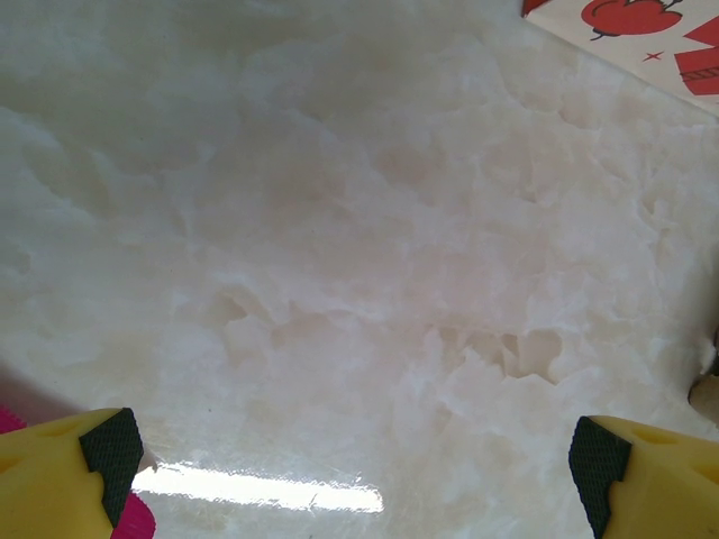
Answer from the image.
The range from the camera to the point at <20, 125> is 5.2 inches.
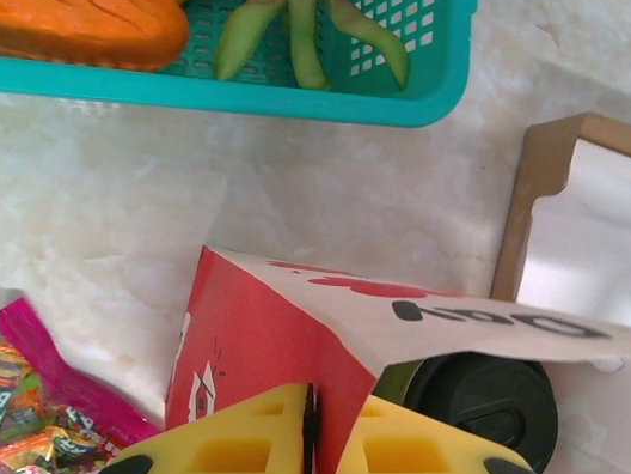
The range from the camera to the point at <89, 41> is 8.4 inches.
